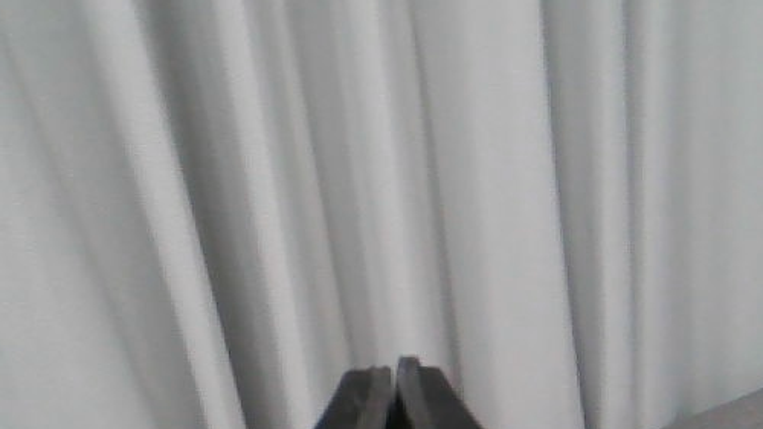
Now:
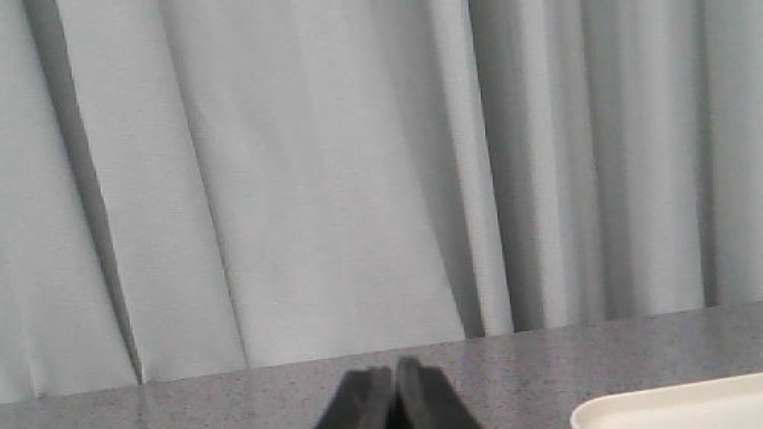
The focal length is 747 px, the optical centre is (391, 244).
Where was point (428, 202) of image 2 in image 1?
out of view
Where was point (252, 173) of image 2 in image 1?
out of view
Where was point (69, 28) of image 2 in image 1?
out of view
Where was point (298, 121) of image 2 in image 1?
[5, 404]
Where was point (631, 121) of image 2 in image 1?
[381, 331]
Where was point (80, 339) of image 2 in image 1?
out of view
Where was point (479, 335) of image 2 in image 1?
out of view
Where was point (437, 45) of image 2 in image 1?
[168, 290]
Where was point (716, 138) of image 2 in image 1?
[462, 327]
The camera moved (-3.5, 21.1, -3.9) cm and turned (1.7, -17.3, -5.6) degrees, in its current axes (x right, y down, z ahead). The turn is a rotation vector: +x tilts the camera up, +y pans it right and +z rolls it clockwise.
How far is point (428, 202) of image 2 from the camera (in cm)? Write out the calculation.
In image 1: out of view, so can't triangulate
Estimated depth ~ 65.1 cm
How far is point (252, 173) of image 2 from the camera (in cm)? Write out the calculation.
In image 1: out of view, so can't triangulate
Estimated depth ~ 63.1 cm
